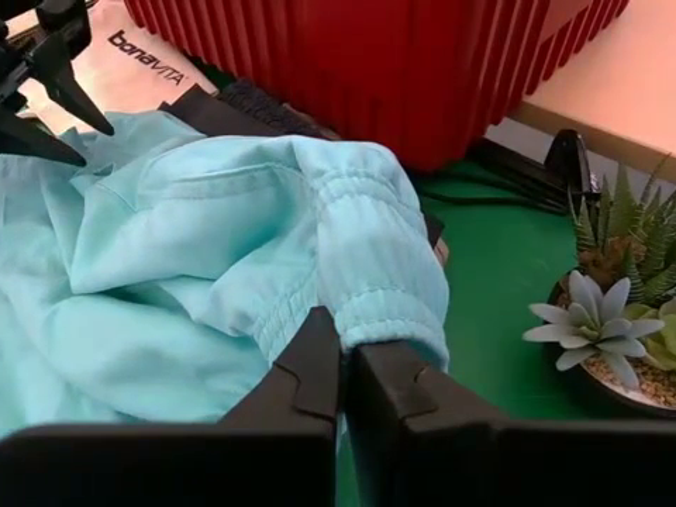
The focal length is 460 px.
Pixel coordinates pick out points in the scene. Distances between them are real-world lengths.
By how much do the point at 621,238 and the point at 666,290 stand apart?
3.7 centimetres

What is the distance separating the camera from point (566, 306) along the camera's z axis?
0.289m

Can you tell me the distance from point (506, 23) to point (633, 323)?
22.8cm

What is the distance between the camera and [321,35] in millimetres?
382

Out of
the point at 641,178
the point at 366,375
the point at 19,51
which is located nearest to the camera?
the point at 366,375

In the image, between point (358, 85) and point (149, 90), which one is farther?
point (149, 90)

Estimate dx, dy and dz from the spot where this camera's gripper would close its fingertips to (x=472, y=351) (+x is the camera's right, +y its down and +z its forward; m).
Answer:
(0.097, 0.053, 0.235)

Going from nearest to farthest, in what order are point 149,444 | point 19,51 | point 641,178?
point 149,444, point 19,51, point 641,178

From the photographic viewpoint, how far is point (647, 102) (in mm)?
488

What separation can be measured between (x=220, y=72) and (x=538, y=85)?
0.378 meters

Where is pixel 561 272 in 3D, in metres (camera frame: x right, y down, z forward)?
(0.176, 0.015, 0.380)

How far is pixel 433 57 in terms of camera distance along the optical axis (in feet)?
1.068

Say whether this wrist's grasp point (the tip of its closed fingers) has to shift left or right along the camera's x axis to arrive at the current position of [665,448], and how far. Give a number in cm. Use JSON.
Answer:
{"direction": "right", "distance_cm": 2.6}

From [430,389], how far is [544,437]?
30mm

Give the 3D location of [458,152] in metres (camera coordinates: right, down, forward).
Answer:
(0.105, -0.089, 0.415)

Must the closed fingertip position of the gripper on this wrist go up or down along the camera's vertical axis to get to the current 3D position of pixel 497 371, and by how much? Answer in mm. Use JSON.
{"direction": "down", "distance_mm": 64}

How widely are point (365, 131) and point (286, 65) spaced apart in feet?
0.343

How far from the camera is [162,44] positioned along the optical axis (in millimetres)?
634

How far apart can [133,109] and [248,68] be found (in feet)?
0.532

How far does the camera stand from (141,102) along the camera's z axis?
1.802 feet

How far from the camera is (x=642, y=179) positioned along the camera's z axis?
0.450 m

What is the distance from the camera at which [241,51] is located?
48.9 cm

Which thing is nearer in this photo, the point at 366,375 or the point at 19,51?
the point at 366,375

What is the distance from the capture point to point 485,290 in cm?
37.4

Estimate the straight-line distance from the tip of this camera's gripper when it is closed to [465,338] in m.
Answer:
0.263

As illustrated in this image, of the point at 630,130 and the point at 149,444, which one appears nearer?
the point at 149,444

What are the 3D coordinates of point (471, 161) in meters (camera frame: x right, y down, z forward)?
(0.129, -0.090, 0.463)
